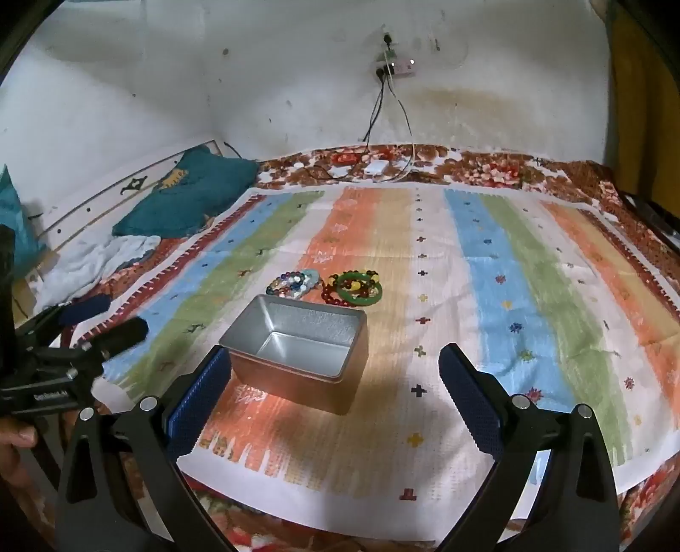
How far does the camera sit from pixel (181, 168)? 93 centimetres.
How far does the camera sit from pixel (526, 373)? 23 centimetres.
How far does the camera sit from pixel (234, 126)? 116 centimetres.
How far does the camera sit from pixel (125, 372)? 29 centimetres.
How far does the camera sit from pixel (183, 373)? 29 centimetres.
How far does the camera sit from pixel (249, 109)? 109 centimetres.
